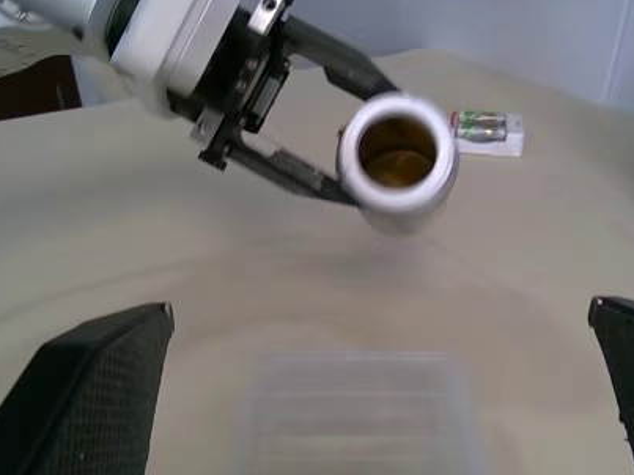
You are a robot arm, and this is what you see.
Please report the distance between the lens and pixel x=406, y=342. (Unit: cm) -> 37.0
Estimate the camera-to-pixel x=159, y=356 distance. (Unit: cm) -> 9.7
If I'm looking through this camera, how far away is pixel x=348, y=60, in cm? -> 29.0
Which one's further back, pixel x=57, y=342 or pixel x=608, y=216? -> pixel x=608, y=216
